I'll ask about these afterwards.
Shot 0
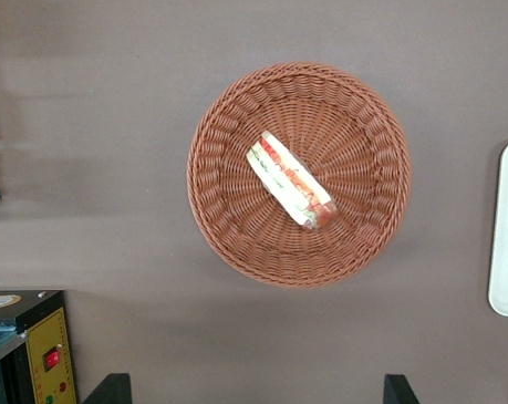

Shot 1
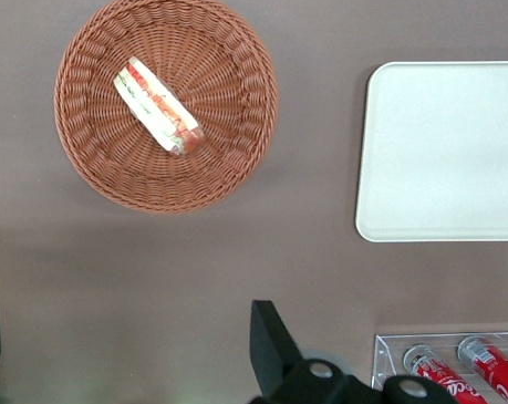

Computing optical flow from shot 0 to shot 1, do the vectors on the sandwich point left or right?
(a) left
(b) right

(a) left

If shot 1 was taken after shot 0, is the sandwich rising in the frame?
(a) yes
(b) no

(a) yes

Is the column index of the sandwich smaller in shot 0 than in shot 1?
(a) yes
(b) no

(b) no

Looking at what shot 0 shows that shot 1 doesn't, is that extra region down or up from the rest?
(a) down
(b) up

(b) up

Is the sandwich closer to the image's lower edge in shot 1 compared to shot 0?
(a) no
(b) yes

(a) no

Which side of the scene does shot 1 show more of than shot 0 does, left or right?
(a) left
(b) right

(b) right

